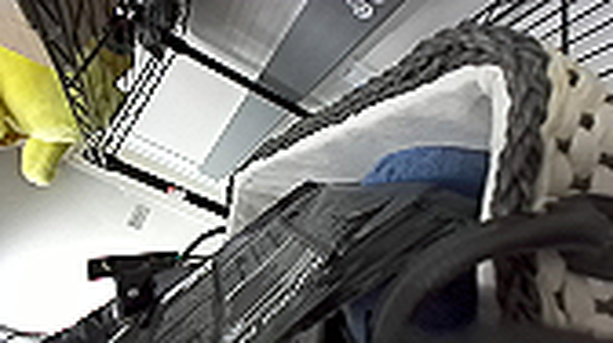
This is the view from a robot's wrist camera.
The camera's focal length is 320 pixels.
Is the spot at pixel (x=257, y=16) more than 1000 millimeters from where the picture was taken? No.
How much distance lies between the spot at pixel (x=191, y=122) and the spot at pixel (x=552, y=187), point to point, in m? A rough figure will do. 1.28
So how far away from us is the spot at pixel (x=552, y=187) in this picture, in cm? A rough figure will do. 10
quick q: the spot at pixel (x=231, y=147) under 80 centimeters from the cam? No.
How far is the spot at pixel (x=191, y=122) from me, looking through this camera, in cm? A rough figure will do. 126
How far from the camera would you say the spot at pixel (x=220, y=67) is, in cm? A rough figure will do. 79
